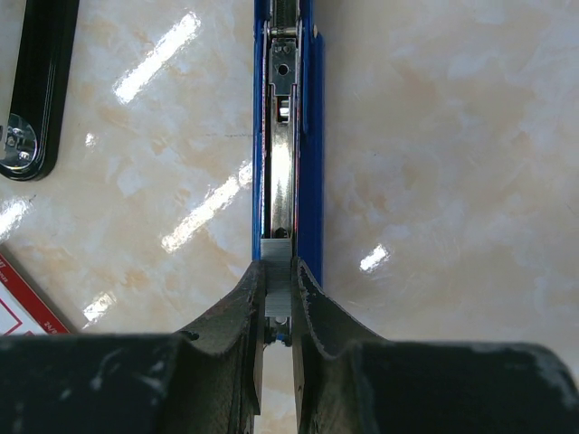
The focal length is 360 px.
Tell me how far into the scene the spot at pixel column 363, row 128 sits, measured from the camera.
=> The spot at pixel column 363, row 128 lies at roughly 0.170 meters from the camera.
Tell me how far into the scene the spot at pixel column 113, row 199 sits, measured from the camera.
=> The spot at pixel column 113, row 199 lies at roughly 0.192 meters from the camera.
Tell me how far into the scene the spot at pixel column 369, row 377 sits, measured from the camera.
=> The spot at pixel column 369, row 377 lies at roughly 0.032 meters from the camera.
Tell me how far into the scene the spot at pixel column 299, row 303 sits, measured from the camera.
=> The spot at pixel column 299, row 303 lies at roughly 0.097 meters from the camera.
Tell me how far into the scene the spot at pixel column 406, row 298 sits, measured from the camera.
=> The spot at pixel column 406, row 298 lies at roughly 0.183 meters from the camera.
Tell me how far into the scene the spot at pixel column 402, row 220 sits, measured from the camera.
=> The spot at pixel column 402, row 220 lies at roughly 0.176 meters from the camera.
